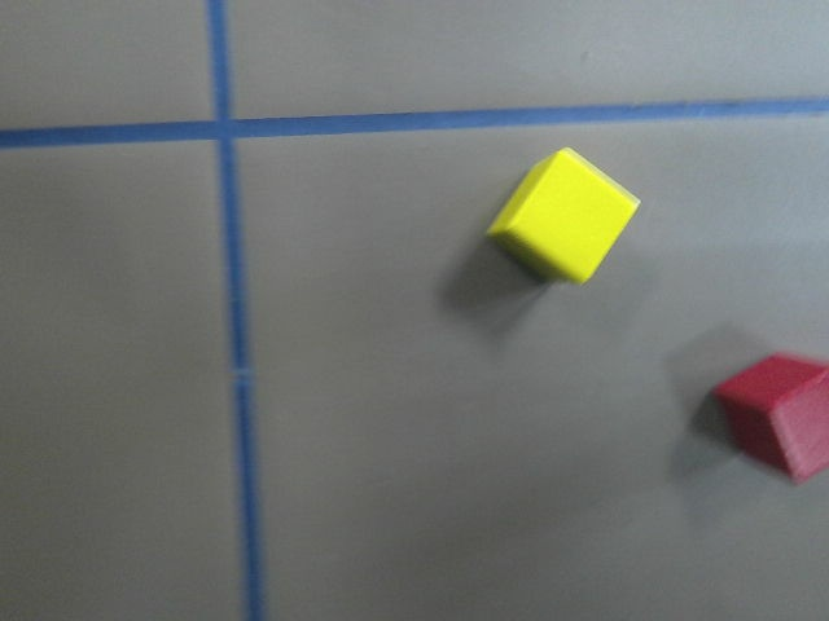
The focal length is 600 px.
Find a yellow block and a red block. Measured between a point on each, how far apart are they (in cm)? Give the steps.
Yellow block: at (562, 220), depth ≈ 30.1 cm
Red block: at (775, 401), depth ≈ 32.6 cm
Offset across the image ≈ 15.4 cm
Depth offset = 32.6 − 30.1 = 2.5 cm
Straight-line distance = √(offset across the image² + depth offset²) = √(15.4² + 2.5²) = 15.6 cm
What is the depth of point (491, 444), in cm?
35.5
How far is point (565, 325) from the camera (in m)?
0.356
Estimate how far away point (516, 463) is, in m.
0.358
